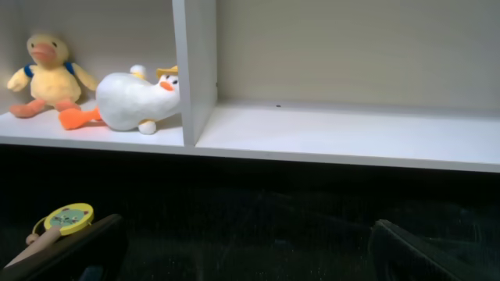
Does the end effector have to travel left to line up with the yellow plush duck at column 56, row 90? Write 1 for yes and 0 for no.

1

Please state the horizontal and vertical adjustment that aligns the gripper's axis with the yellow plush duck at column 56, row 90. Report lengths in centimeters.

Go 29.1 centimetres to the left and 3.7 centimetres down.

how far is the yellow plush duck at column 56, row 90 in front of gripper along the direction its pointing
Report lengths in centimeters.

29.0 centimetres from the fingertips.

